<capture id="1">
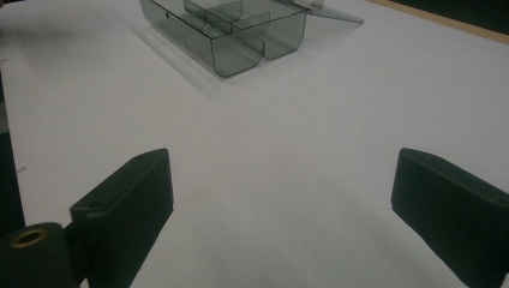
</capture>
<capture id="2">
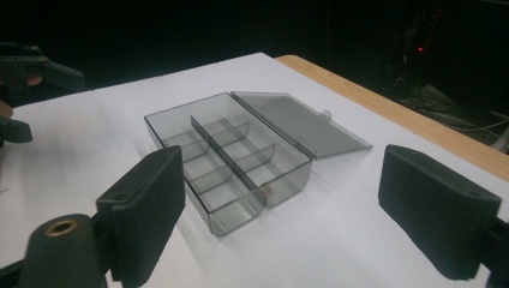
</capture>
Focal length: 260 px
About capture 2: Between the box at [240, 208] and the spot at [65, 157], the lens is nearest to the box at [240, 208].
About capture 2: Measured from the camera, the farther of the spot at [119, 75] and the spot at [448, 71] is the spot at [448, 71].
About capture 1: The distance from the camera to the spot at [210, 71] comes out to 0.273 m.
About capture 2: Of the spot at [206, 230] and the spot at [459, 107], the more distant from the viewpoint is the spot at [459, 107].
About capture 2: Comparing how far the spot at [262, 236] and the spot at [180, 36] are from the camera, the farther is the spot at [180, 36].
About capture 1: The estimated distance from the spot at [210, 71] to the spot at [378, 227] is 0.210 m.
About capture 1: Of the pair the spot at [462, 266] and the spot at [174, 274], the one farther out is the spot at [174, 274].
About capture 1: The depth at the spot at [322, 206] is 0.167 m.
